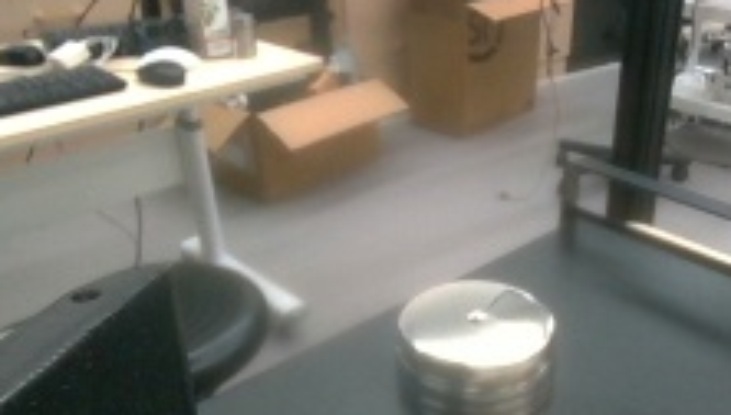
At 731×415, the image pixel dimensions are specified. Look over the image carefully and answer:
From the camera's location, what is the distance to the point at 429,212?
7.418ft

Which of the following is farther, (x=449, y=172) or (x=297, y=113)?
(x=449, y=172)

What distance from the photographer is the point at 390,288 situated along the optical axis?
73.97 inches

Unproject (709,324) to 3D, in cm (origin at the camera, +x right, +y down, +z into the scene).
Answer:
(15.2, 5.1, 29.8)

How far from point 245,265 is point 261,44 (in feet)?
2.220

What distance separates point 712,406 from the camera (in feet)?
0.819

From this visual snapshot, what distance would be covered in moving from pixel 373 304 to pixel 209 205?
467 mm

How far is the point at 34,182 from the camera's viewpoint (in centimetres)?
159.9

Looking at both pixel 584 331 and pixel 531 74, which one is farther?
pixel 531 74

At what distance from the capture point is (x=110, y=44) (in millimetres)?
1461

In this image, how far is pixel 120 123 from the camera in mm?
1221

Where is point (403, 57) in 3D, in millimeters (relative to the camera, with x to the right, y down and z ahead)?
(159, -590, 2901)

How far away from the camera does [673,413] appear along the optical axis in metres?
0.249

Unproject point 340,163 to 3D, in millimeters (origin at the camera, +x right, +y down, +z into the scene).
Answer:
(-76, -149, 2519)

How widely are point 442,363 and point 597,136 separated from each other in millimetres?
2802

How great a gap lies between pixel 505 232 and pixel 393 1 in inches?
45.86

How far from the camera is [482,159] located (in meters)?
2.627

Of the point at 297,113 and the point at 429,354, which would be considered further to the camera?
the point at 297,113

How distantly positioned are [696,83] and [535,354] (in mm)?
2786

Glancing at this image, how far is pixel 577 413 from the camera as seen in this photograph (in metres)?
0.253

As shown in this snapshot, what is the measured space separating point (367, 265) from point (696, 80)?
5.129ft

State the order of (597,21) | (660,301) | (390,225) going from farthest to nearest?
(597,21) → (390,225) → (660,301)

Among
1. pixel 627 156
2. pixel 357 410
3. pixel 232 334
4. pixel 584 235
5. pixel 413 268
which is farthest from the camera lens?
pixel 413 268
